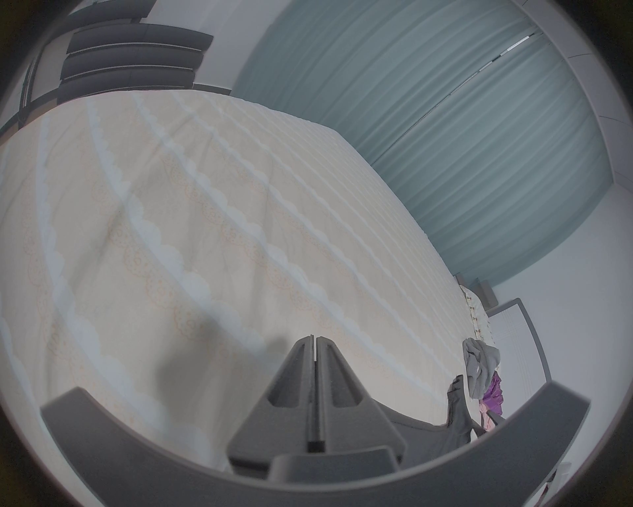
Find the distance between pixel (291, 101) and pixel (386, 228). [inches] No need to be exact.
60 inches
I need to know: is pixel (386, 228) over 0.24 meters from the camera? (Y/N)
Y
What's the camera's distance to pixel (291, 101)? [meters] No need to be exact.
1.18 meters
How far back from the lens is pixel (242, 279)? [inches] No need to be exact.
5 inches
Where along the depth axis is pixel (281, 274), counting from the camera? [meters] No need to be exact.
0.16 meters
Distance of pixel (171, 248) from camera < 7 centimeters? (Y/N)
N
